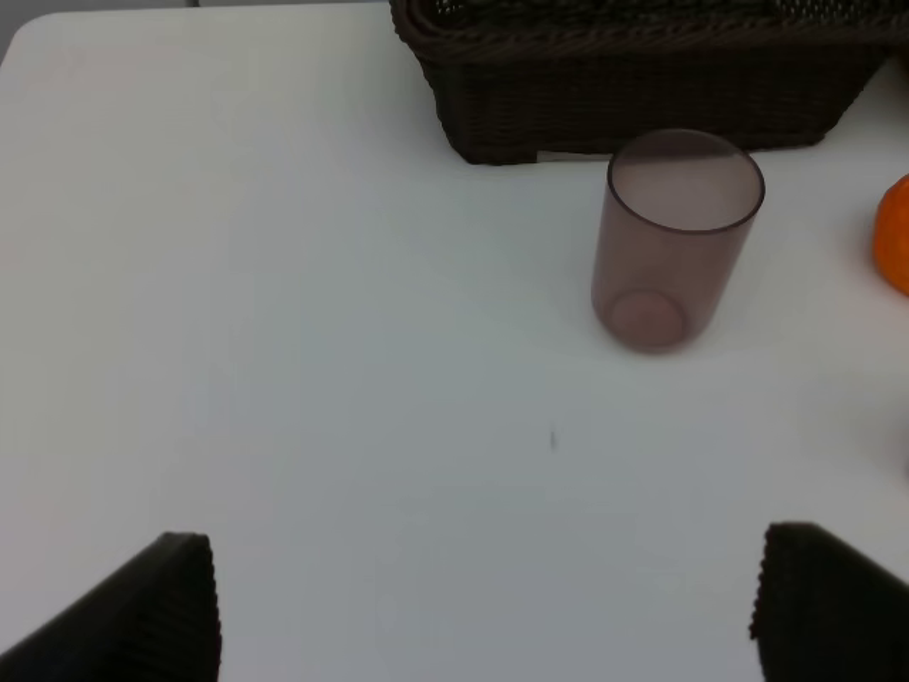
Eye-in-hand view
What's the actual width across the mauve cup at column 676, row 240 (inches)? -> 2.5 in
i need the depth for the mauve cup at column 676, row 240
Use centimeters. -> 37.5 cm
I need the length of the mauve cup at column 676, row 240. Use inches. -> 4.4 in
